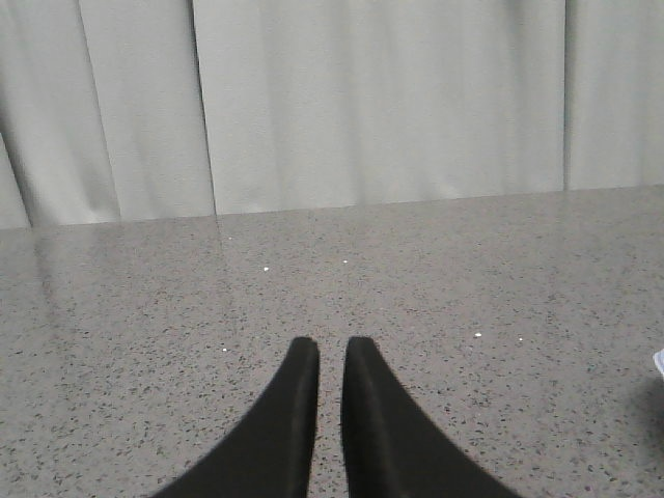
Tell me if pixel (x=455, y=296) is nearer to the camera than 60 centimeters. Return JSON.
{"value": true}

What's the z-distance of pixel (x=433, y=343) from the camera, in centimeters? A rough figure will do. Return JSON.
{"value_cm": 32}

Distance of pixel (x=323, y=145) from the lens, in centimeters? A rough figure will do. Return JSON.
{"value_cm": 62}

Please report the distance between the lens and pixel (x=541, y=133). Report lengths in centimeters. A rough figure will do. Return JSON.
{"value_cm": 62}

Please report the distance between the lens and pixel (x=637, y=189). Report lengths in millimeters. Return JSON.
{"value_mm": 614}

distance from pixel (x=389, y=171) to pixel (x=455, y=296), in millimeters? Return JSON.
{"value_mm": 292}

